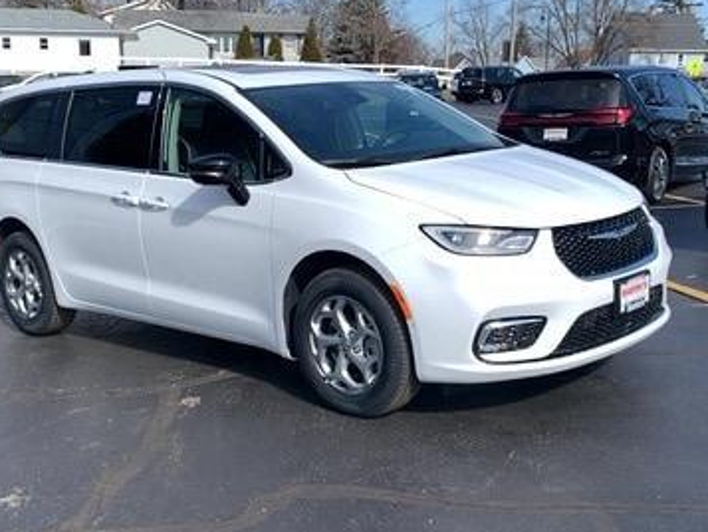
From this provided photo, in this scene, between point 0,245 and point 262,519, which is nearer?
point 262,519

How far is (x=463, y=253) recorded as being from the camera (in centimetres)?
471

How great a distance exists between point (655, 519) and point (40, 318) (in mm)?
4612

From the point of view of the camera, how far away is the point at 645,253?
5.40 meters

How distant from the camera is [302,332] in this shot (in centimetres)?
527

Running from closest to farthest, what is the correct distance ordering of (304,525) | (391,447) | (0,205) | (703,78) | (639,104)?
(304,525) < (391,447) < (0,205) < (639,104) < (703,78)

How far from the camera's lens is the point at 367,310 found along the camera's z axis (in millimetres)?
4968

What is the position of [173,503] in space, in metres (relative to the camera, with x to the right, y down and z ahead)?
(-0.78, 1.02, 4.29)

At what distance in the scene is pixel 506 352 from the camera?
4.76 metres

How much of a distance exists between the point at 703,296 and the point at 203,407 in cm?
435

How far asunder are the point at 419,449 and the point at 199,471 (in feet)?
3.42

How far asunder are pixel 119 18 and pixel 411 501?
78.4 m

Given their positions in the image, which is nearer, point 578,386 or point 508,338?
point 508,338

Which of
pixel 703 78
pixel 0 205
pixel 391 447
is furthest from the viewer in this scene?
pixel 703 78

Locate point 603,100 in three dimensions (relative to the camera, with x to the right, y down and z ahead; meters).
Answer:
(3.13, -2.07, 12.91)

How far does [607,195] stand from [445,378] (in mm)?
1348

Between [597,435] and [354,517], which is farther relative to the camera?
[597,435]

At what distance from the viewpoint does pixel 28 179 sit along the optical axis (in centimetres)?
687

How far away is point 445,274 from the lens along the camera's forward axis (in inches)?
184

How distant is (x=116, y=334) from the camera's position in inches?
284

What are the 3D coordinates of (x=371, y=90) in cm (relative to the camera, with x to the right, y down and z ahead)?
(11, -108, 632)

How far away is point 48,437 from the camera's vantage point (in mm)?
5133

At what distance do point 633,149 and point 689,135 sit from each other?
150 cm
